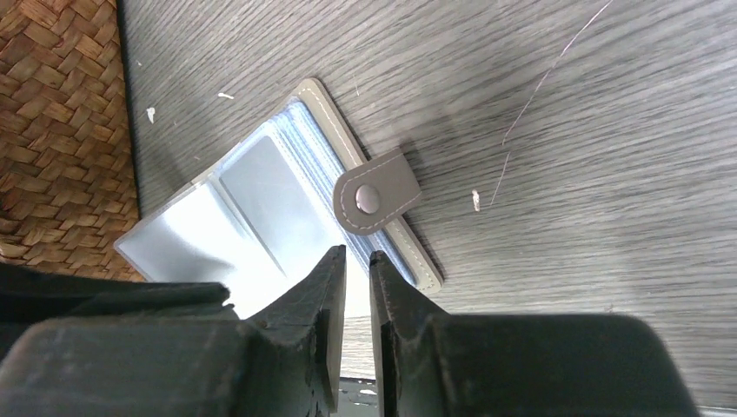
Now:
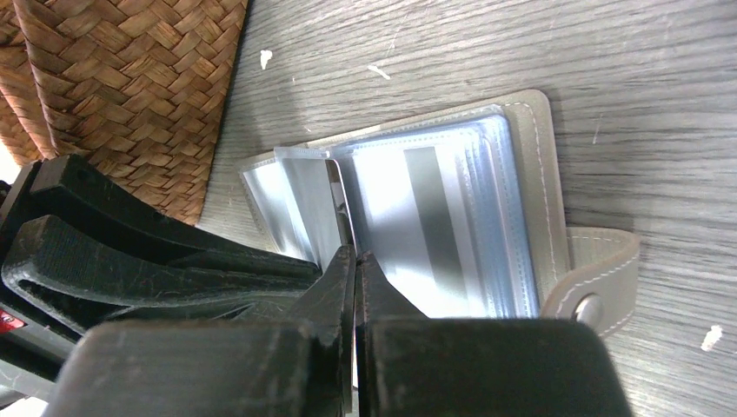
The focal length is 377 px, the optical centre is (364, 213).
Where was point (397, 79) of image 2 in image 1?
[238, 96]
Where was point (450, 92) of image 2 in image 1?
[271, 93]
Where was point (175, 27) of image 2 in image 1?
[66, 104]
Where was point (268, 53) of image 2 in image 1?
[152, 109]
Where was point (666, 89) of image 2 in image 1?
[374, 46]
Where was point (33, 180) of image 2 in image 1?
moved
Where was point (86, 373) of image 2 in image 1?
on the gripper
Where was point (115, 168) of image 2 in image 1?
[45, 233]
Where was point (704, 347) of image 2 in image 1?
[475, 208]
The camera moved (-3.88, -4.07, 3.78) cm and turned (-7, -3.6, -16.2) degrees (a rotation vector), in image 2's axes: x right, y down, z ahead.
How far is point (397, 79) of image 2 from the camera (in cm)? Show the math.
In image 1: (238, 96)
Lens distortion: small
Corrected for the turn = (238, 96) rotated by (7, 3.6, 16.2) degrees = (303, 17)
Shift in x = 303 - 397 = -94 px
Pixels from centre = 303 - 364 = -61 px
Depth = (focal length · move right - pixels from centre · move ahead) / shift = (377 · (-3.88) - (-61) · 3.78) / (-94) = (-1462.76 - (-230.58)) / (-94) = -1232.18 / (-94) = 13.1 cm
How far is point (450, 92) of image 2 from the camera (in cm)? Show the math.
In image 1: (271, 93)
Lens distortion: small
Corrected for the turn = (271, 93) rotated by (7, 3.6, 16.2) degrees = (336, 23)
Shift in x = 336 - 450 = -114 px
Pixels from centre = 336 - 364 = -28 px
Depth = (focal length · move right - pixels from centre · move ahead) / shift = (377 · (-3.88) - (-28) · 3.78) / (-114) = (-1462.76 - (-105.84)) / (-114) = -1356.92 / (-114) = 11.9 cm
